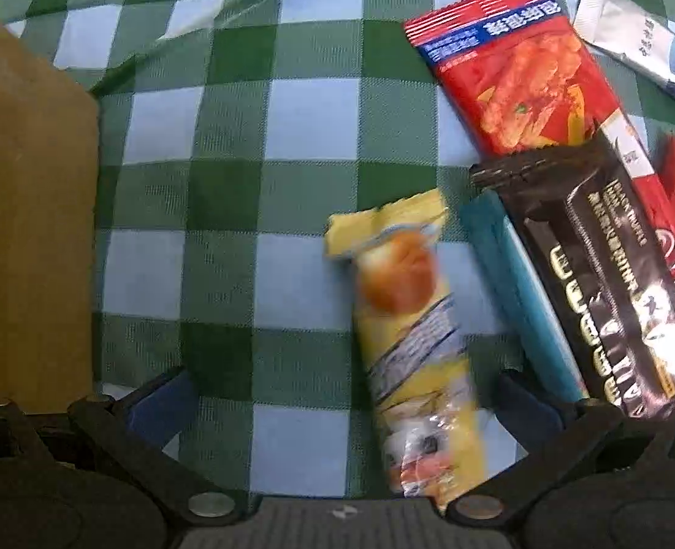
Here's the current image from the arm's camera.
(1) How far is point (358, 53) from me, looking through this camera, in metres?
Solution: Its depth is about 0.141 metres.
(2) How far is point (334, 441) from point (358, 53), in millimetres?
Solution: About 125 millimetres.
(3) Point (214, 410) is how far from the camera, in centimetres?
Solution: Maybe 13.4 centimetres.
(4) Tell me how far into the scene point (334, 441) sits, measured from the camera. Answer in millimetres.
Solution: Looks like 130 millimetres.
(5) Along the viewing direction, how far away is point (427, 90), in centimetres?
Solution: I'd say 13.8 centimetres.
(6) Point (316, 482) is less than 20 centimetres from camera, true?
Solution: Yep.
